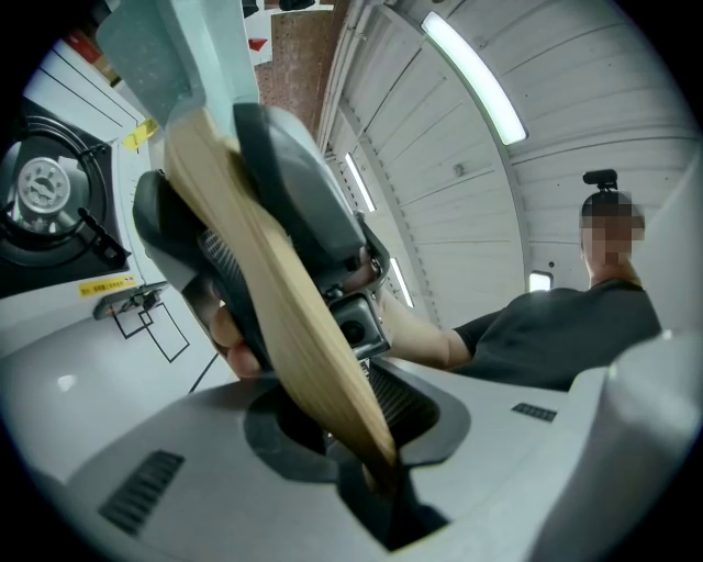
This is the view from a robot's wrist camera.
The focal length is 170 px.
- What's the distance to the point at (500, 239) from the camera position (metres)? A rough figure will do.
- ~1.46 metres
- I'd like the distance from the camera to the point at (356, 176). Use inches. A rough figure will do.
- ~113 inches
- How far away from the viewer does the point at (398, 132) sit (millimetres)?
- ~1866 millimetres
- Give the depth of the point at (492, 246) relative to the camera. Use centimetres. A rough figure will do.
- ~159 centimetres
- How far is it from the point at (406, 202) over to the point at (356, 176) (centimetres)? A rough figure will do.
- ~113 centimetres
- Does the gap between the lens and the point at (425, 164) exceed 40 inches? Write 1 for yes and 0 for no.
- 1
